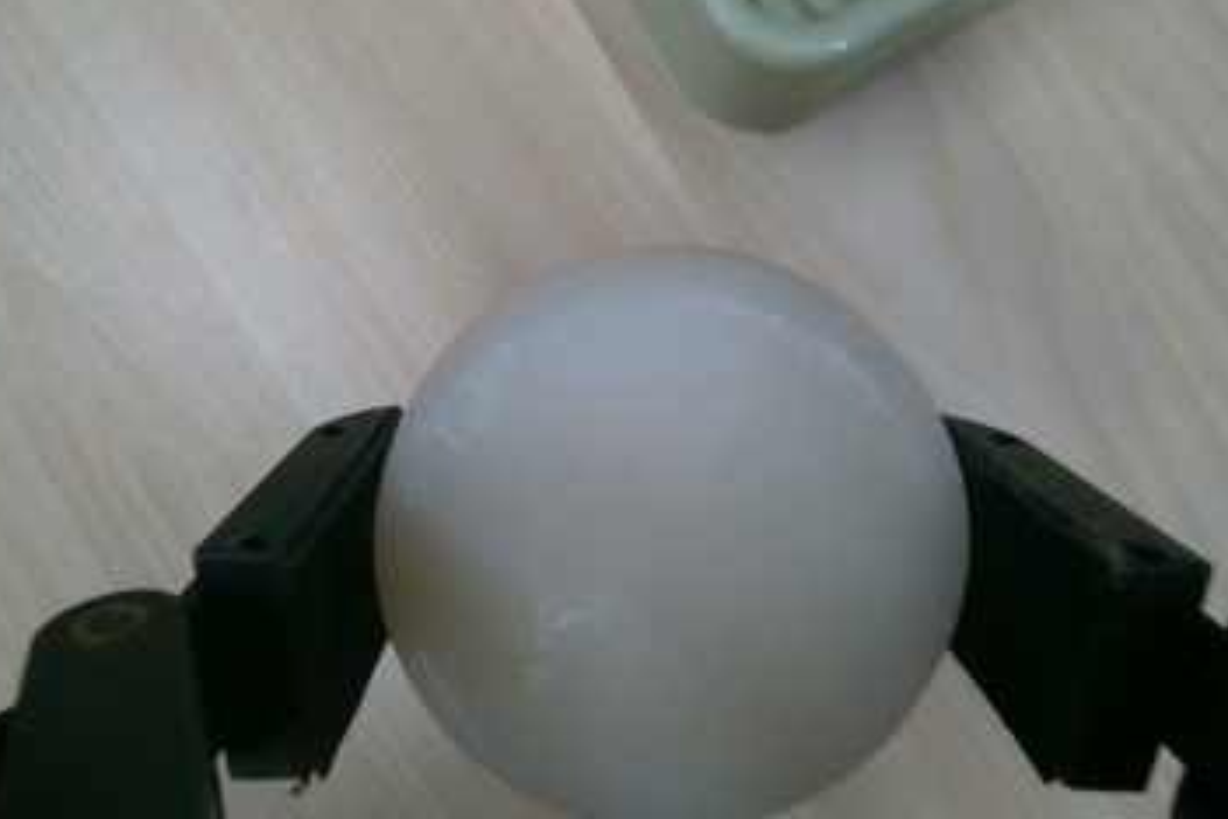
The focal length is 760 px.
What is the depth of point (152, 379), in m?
0.169
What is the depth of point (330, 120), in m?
0.165
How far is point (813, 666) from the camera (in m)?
0.076
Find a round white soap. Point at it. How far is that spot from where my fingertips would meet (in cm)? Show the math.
Where the fingertips would meet: at (639, 442), depth ≈ 11.2 cm
Round white soap: at (669, 530), depth ≈ 7.5 cm
Ahead = object depth - fingertip depth = 7.5 - 11.2 = -3.7 cm
Right of the fingertips ≈ 0.0 cm
Down from the fingertips ≈ 0.6 cm
Straight-line distance = sqrt(ahead^2 + right^2 + down^2) = sqrt((-3.7)^2 + 0.0^2 + 0.6^2) = 3.7 cm
